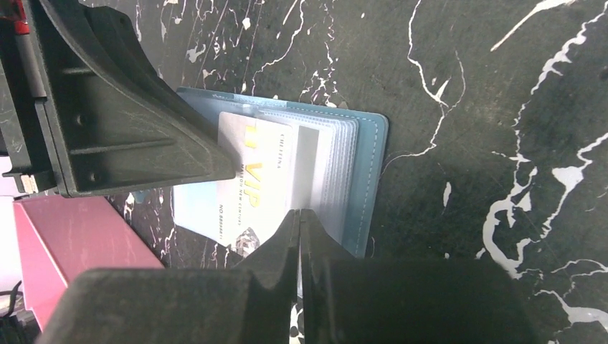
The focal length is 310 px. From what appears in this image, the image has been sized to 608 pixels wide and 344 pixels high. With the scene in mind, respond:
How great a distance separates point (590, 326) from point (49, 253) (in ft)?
1.155

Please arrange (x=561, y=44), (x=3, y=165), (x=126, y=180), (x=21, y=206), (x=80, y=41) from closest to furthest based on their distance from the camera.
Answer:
(x=561, y=44), (x=80, y=41), (x=126, y=180), (x=21, y=206), (x=3, y=165)

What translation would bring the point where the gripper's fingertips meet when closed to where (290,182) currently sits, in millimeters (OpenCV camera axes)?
(1, -14, 4)

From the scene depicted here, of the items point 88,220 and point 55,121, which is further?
point 88,220

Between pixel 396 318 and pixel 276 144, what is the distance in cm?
13.1

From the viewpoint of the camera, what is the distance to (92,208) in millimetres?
328

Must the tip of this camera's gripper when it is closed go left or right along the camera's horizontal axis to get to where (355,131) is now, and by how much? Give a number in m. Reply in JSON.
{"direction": "right", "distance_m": 0.031}

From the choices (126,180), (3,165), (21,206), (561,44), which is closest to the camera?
(561,44)

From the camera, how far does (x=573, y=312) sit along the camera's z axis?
108mm

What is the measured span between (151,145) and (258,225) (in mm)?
70

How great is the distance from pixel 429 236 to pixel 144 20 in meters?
0.259

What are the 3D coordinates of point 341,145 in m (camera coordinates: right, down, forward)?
(0.017, -0.013, 0.142)

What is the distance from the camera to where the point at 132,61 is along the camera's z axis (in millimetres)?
176

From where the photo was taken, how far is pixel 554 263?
0.358 feet

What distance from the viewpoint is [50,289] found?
1.206ft

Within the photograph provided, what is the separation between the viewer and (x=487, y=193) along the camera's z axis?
11.8cm

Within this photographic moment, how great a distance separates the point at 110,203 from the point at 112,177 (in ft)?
0.706

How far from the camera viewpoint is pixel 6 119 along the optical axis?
5.55 inches

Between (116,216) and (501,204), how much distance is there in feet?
1.145

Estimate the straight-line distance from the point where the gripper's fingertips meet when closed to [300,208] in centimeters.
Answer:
0.9

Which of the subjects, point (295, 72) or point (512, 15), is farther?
point (295, 72)

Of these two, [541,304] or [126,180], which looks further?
[126,180]

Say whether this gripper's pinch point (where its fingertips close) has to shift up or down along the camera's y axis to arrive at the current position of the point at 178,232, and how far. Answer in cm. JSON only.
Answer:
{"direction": "down", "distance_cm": 3.2}

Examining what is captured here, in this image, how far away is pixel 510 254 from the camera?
0.117m

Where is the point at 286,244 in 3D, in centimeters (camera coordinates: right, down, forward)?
(-0.6, 2.1, 9.6)

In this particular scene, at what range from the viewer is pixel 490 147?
115 millimetres

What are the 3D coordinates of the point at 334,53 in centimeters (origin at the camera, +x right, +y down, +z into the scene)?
(1.4, -5.8, 14.8)
